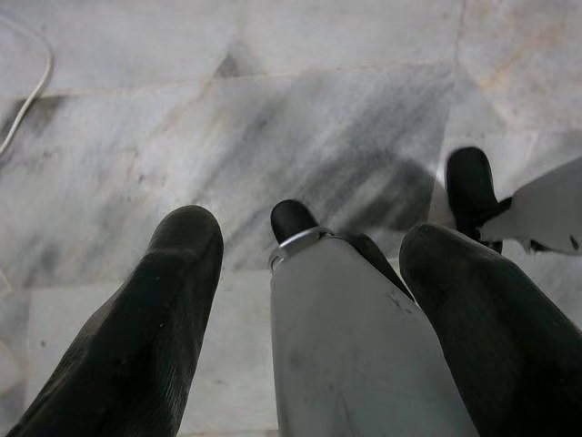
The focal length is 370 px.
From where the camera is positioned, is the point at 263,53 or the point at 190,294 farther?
the point at 263,53

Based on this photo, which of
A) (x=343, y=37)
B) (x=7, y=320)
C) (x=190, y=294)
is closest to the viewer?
(x=190, y=294)

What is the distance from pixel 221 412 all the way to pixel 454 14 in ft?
2.506

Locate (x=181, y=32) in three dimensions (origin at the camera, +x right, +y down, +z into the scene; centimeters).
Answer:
(-17.6, -29.2, 57.5)

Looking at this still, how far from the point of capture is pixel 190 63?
1.909 ft

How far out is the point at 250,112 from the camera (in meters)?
0.590

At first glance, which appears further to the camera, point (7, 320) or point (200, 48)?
point (7, 320)

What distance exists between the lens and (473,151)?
23.42 inches

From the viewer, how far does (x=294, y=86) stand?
584mm

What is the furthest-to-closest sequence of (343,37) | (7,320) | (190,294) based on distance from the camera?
(7,320) → (343,37) → (190,294)

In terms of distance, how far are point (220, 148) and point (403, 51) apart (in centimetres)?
32.6

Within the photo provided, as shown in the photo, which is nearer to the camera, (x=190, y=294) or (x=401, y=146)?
(x=190, y=294)

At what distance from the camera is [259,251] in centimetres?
61.6

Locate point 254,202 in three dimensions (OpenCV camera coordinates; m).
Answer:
(-0.066, -0.027, 0.608)

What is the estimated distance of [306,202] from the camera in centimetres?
60.5

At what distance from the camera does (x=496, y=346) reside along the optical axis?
0.213 ft

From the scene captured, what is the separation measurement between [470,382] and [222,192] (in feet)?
1.833

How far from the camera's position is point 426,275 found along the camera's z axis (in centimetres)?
9.2

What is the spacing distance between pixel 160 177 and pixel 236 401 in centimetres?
40.6

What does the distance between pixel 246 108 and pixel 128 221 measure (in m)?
0.272

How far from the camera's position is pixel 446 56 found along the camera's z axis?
58.0cm

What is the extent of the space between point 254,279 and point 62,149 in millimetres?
383

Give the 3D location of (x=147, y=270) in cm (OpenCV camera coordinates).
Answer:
(-2.7, 0.9, 6.8)
